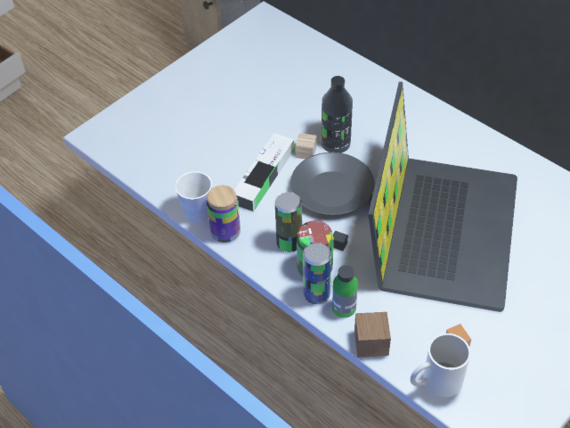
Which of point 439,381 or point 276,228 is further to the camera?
point 276,228

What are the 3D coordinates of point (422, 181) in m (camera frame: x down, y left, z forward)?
(-0.070, -0.296, 1.962)

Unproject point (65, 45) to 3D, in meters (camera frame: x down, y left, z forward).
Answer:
(-0.631, 0.825, 3.426)

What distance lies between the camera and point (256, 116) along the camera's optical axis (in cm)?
211.9

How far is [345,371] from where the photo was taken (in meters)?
2.508

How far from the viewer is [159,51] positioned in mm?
3394

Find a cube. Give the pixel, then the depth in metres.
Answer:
(305, 145), 1.999 metres

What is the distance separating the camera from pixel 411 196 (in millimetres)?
1935

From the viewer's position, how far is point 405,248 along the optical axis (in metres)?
1.845

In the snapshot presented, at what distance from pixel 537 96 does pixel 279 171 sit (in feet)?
1.874

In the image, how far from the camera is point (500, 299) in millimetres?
1762

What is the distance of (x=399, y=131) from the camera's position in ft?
6.070

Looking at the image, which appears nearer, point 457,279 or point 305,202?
point 457,279

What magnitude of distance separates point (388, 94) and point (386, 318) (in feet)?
2.204

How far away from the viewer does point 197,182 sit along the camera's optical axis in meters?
1.904

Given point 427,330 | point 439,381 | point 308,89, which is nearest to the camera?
point 439,381

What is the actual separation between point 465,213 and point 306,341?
824 mm

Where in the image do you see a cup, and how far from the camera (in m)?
(191,191), 1.918 m

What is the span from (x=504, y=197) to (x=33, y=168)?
1.702m
